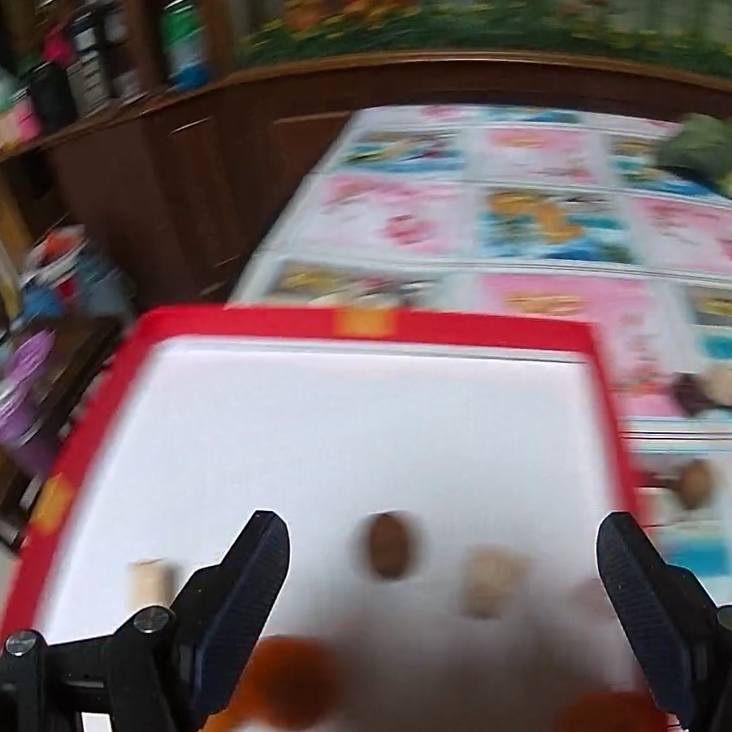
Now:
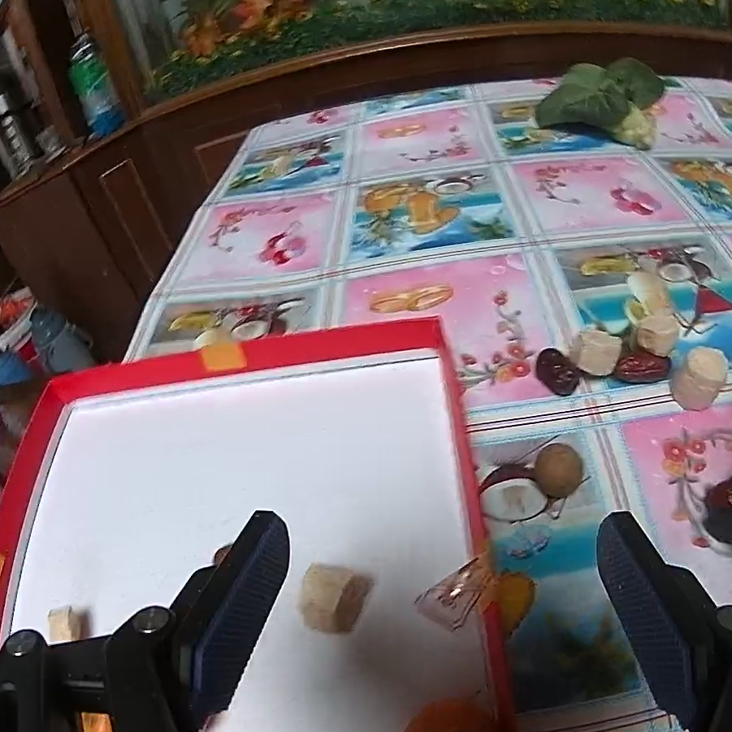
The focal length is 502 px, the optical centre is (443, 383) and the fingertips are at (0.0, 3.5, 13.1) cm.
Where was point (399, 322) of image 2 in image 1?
[554, 322]
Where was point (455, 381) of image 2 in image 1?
[605, 388]
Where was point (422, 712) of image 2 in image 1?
[583, 700]
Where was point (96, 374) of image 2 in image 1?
[205, 313]
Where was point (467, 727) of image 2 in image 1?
[636, 716]
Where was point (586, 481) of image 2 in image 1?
[712, 498]
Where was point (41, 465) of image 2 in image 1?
[123, 399]
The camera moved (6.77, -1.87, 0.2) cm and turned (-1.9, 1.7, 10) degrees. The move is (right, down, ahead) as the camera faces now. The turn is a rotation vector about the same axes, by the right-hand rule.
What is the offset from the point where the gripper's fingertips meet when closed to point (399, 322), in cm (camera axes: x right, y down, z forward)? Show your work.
Match in image 1: (554, 322)
Lens distortion: small
With the camera's turn undone = (554, 322) rotated by (1.9, -1.7, -10) degrees = (525, 288)
Disparity in x = 525 - 399 = 126 px
Pixels from centre = 525 - 443 = 82 px
Depth = (focal length × move right - pixels from centre × move ahead) / disparity = (502 × 6.77 - 82 × 0.2) / 126 = (3398.54 - 16.4) / 126 = 3382.14 / 126 = 26.8 cm
Right of the camera = (x - centre x) × depth / focal length = (399 - 443) × 26.8 / 502 = -2.3 cm
Down from the camera = (y - centre y) × depth / focal length = (322 - 383) × 26.8 / 502 = -3.3 cm
From the fingertips = (right, down, depth) - fingertips = (-2.3, -3.3, 26.8) - (0.0, 3.5, 13.1) = (-2.3, -6.8, 13.7) cm
Is that point where the fingertips would close? no
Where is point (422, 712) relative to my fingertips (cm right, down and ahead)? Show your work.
Match in image 1: (583, 700)
Lens distortion: too large to triangulate
Depth by eye ≈ 14.4 cm
Right of the camera ≈ -0.7 cm
Down from the camera ≈ 11.2 cm
From the fingertips = (right, down, depth) - fingertips = (-0.7, 11.2, 14.4) - (0.0, 3.5, 13.1) = (-0.7, 7.7, 1.3) cm
Is that point where the fingertips would close? no
